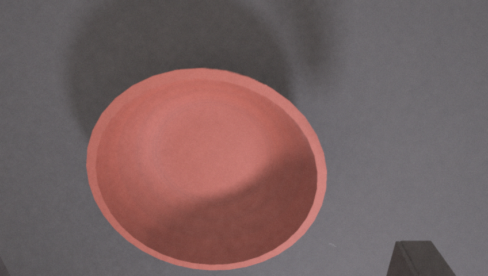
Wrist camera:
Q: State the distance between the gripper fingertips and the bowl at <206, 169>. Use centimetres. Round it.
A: From the fingertips, the distance to the bowl comes to 5 cm.
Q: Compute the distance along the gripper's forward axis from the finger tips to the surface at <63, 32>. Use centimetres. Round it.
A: Along the tool axis, the surface at <63, 32> sits beyond the tool tip by 5 cm.
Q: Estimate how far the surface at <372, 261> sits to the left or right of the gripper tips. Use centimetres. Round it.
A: The TCP must translate sideways to align with the surface at <372, 261>, by 8 cm right.
